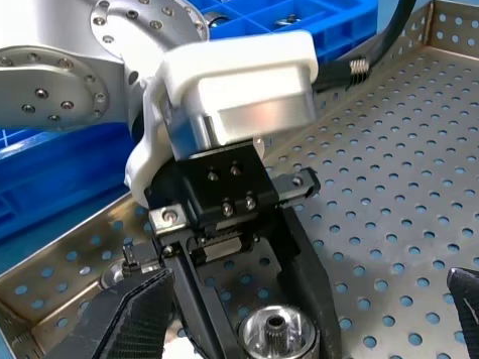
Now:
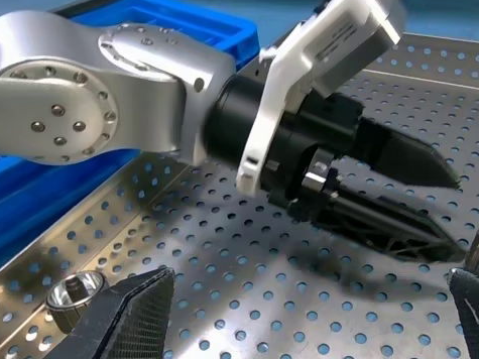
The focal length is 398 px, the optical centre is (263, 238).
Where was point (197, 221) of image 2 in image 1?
hidden
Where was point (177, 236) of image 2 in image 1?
hidden
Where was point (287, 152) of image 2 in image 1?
moved
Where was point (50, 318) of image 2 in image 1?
hidden
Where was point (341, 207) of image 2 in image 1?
moved
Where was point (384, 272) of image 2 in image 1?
out of view
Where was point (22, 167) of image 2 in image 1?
[102, 129]
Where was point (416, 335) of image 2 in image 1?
out of view
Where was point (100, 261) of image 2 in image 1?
hidden
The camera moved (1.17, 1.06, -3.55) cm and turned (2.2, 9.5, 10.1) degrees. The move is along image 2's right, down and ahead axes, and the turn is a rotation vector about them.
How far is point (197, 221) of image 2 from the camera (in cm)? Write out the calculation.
Match in image 1: hidden, so can't triangulate
Estimated depth ≈ 27.6 cm
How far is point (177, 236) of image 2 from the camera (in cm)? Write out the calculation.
Match in image 1: hidden, so can't triangulate
Estimated depth ≈ 26.8 cm
